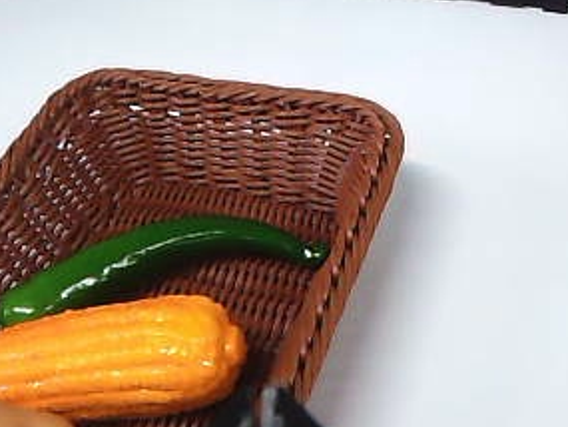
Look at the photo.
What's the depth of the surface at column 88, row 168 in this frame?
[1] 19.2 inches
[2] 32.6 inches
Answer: 1
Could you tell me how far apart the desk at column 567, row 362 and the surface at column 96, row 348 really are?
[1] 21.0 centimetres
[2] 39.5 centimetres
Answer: 1
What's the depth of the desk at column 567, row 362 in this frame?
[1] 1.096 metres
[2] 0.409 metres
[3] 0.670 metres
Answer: 2
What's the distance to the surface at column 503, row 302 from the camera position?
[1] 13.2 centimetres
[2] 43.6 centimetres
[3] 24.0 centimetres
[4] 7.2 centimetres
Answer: 2
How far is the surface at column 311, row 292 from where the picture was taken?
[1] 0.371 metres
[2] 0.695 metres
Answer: 1
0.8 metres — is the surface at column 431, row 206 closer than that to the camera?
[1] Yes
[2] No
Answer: 1
